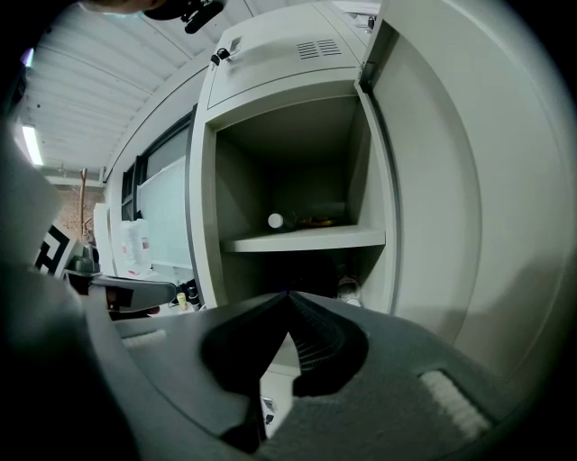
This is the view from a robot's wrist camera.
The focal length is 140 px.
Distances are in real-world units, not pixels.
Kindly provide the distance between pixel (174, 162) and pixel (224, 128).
They're about 159.3 centimetres apart.
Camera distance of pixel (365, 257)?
28.0 centimetres or so.
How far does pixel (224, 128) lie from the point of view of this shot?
18.8 centimetres or so.
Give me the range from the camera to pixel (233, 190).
Maybe 29.0 centimetres.
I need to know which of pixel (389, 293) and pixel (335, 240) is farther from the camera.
Farther: pixel (335, 240)
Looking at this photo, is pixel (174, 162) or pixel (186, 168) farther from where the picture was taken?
Pixel (174, 162) lies farther out.
